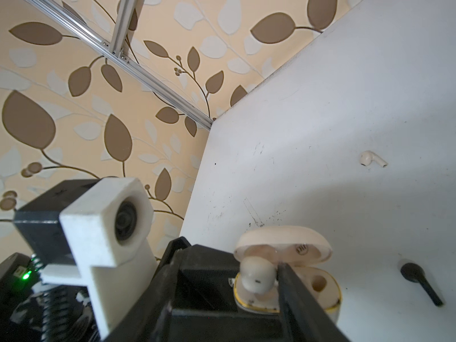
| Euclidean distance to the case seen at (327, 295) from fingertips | 5.1 cm. |
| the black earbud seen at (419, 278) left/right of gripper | Right. |
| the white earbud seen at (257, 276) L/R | Right. |
